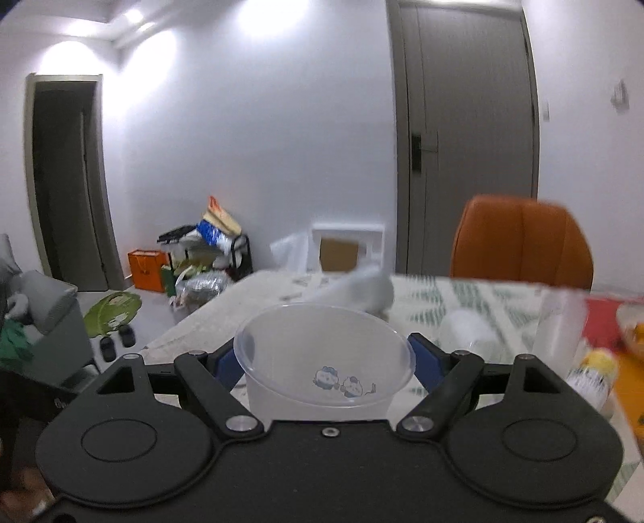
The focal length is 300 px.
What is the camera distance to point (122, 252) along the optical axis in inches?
91.52

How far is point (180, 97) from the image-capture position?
5.882 feet

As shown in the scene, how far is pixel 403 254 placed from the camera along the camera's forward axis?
71.77 inches

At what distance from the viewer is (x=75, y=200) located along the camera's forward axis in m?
2.041

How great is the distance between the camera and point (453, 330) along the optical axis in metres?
0.340

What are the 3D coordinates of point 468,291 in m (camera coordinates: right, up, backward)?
(0.271, -0.053, -0.541)

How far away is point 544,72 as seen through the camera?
3.535 ft

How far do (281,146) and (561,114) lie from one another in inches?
64.79

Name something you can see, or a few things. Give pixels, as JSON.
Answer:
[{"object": "small yellow-topped bottle", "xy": [591, 373]}, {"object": "tall clear container", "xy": [560, 330]}, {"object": "translucent plastic cup", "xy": [322, 354]}]

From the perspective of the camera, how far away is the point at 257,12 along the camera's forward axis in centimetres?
146.0

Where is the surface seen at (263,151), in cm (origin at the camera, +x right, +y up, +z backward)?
(-42.4, 73.0, -180.7)

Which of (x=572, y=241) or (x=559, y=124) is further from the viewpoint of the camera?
(x=559, y=124)

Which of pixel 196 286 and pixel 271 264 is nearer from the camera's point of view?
pixel 196 286

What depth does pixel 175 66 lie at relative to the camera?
1.713 m

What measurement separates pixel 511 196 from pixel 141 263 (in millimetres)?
2854

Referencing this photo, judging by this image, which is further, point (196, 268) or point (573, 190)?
point (196, 268)

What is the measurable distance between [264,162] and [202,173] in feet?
1.676

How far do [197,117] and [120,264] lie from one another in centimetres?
153.9
